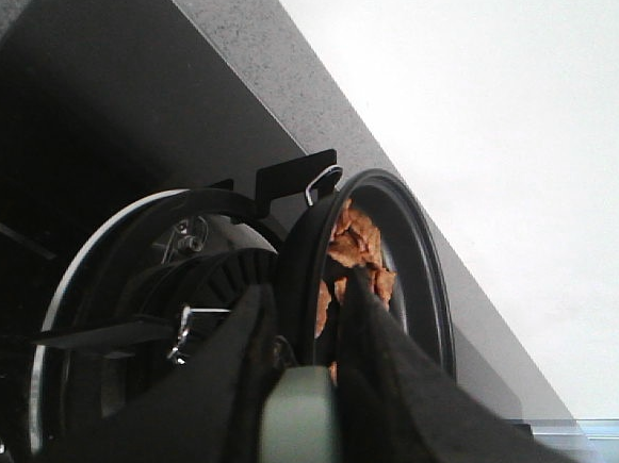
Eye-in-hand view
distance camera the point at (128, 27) 25.9 cm or so.
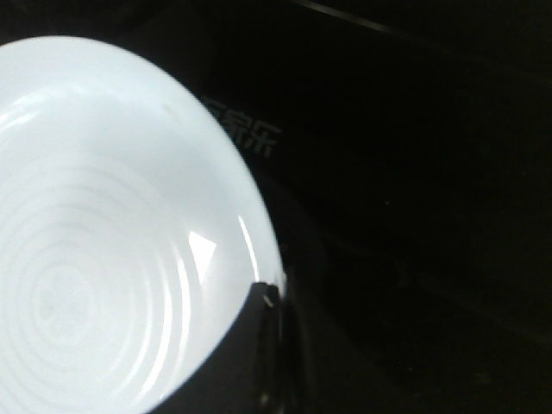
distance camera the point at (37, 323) 14.1 cm or so.
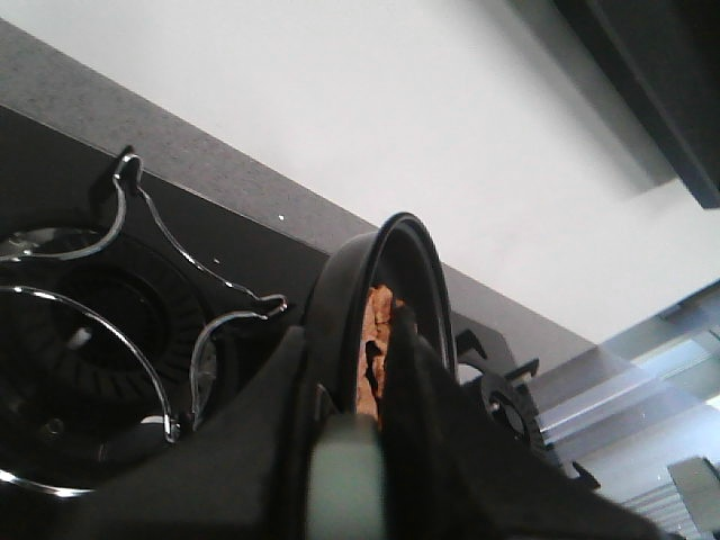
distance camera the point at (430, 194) 68.9 cm or so.
